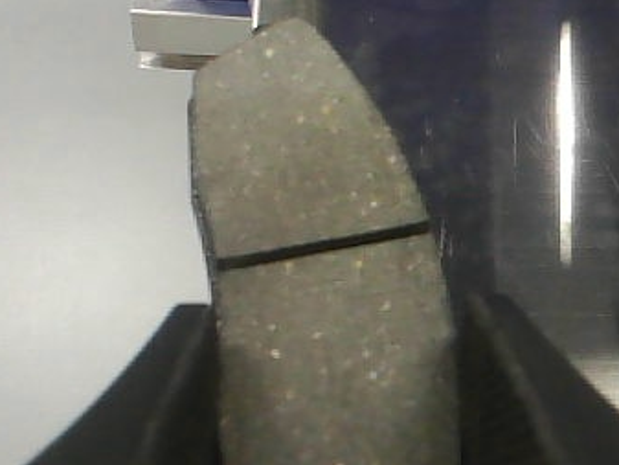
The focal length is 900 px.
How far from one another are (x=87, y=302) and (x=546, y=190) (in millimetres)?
902

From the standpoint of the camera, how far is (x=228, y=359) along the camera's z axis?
115 millimetres

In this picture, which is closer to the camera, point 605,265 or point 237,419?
point 237,419

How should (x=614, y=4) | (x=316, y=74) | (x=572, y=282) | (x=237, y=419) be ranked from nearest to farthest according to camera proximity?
(x=237, y=419)
(x=316, y=74)
(x=572, y=282)
(x=614, y=4)

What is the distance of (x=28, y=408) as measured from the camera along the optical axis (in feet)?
3.59

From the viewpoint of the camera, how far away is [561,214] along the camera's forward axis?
0.31m

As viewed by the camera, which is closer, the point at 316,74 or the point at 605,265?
the point at 316,74

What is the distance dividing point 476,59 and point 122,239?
88.1 centimetres

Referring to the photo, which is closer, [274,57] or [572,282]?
[274,57]

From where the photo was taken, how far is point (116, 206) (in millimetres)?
1178

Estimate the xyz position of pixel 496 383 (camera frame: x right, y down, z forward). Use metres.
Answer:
(0.021, 0.017, 0.103)

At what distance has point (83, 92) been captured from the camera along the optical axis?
1243 millimetres

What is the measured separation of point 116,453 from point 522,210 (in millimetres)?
247

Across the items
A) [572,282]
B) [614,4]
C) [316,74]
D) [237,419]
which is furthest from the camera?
[614,4]

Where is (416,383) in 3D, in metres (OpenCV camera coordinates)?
(0.013, 0.018, 0.114)

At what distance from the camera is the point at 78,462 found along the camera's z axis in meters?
0.08

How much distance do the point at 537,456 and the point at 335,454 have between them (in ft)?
0.10

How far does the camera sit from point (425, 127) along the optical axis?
326mm

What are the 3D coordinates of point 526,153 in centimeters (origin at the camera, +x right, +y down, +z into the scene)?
(7.7, -2.8, 32.0)

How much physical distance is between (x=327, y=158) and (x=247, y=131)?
0.044ft

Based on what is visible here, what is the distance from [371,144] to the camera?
0.428ft

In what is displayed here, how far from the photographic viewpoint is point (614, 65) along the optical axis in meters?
0.33

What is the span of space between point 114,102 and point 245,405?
1167 millimetres
